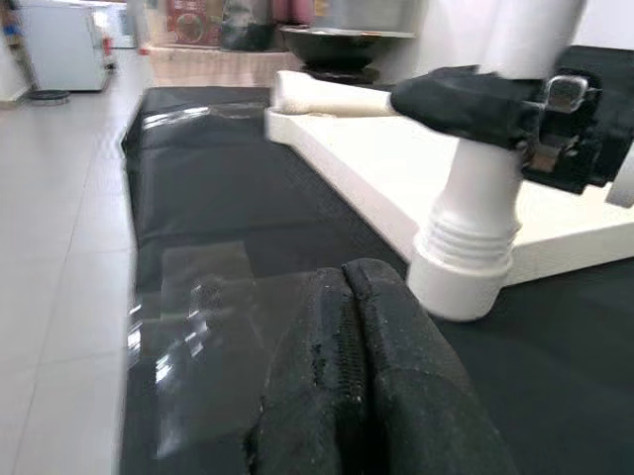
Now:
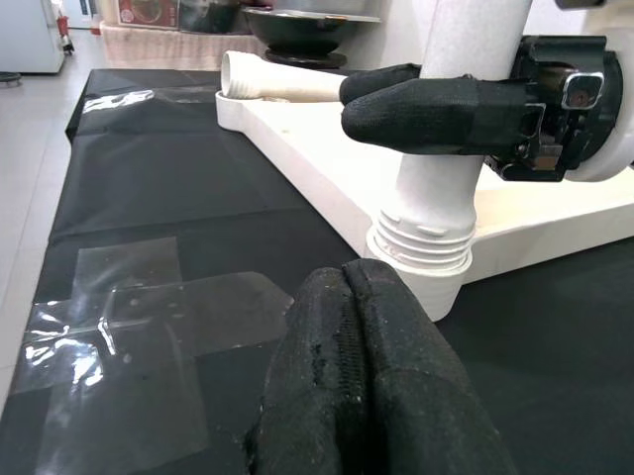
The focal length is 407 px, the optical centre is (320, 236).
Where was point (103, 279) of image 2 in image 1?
[187, 275]
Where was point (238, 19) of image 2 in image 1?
[274, 37]
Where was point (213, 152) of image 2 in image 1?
[266, 164]
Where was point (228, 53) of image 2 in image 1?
[279, 73]
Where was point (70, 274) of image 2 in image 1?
[159, 270]
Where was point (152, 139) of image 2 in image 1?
[210, 152]
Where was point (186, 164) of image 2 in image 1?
[244, 175]
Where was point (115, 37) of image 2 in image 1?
[160, 56]
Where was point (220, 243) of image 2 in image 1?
[283, 246]
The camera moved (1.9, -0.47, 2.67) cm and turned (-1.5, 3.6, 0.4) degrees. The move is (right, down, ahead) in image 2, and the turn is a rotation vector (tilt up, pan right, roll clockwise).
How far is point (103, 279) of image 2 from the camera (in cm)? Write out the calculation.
Match in image 1: (187, 275)
Lens distortion: small
Without the rotation = (187, 275) rotated by (1.5, -3.6, -0.4) degrees = (159, 266)
Parallax in x = 159 - 103 = 56 px
Pixels from centre = 159 - 320 = -161 px
Depth = (focal length * move right - pixels from centre * move ahead) / parallax = (407 * 1.9 - (-161) * 2.67) / 56 = (773.3 - (-429.87)) / 56 = 1203.17 / 56 = 21.5 cm
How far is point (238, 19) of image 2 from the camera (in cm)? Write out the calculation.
Match in image 1: (274, 37)
Lens distortion: small
Without the rotation = (274, 37) rotated by (1.5, -3.6, -0.4) degrees = (246, 22)
Parallax in x = 246 - 238 = 8 px, too small to triangulate
Estimated depth ≈ 103.0 cm
